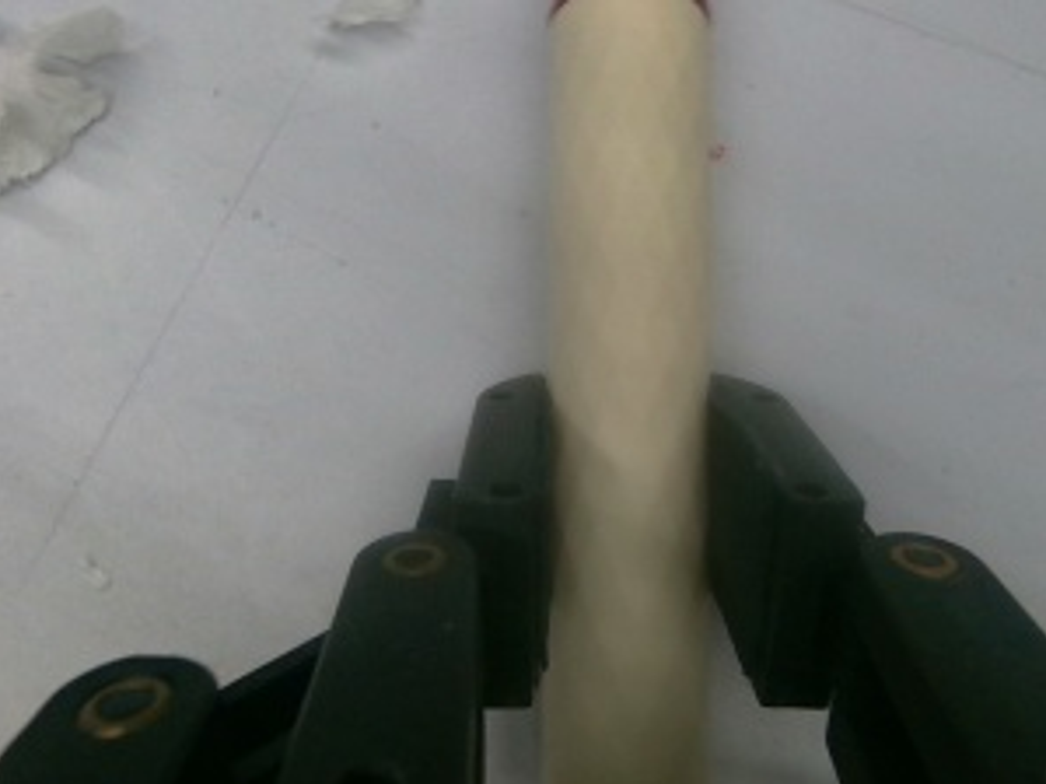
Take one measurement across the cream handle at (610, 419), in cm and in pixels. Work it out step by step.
Real span ≈ 1.7 cm
Edge pixels: (557, 419), (700, 420)
Apparent span = √((700 − 557)² + (420 − 419)²) = 143 px
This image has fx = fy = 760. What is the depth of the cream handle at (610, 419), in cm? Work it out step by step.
Depth = focal length × real span ÷ apparent span = 760 × 1.7 ÷ 143 = 9.0 cm
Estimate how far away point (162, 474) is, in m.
0.112
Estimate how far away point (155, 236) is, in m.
0.119
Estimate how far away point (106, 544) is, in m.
0.110
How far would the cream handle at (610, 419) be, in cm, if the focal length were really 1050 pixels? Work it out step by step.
Depth = focal length × real span ÷ apparent span = 1050 × 1.7 ÷ 143 = 12.5 cm
